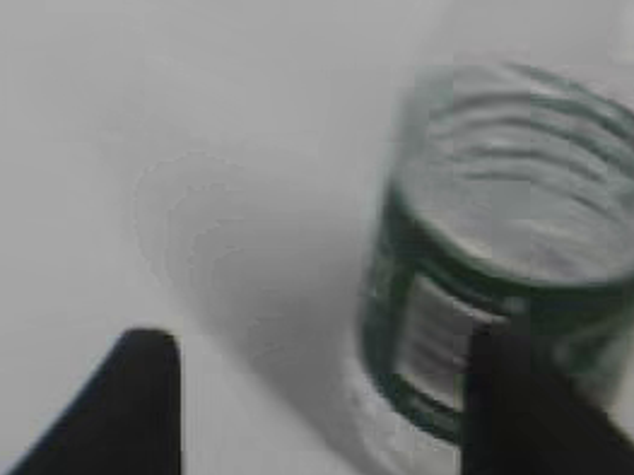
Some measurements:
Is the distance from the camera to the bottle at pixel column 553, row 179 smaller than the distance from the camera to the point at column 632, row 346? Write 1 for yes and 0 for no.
1
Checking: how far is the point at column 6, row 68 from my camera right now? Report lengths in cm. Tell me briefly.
About 35.4 centimeters.
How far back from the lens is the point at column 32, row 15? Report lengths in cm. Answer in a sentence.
I'd estimate 37.2 centimeters.
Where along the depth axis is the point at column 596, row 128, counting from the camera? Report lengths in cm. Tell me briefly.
Approximately 19.7 centimeters.
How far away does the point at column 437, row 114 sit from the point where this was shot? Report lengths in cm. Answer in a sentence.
That's 20.6 centimeters.
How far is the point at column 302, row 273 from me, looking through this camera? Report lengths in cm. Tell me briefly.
About 30.9 centimeters from the camera.
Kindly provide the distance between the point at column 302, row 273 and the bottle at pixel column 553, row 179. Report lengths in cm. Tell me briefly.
~11.7 centimeters
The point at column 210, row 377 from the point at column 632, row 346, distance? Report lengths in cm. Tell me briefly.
10.0 centimeters
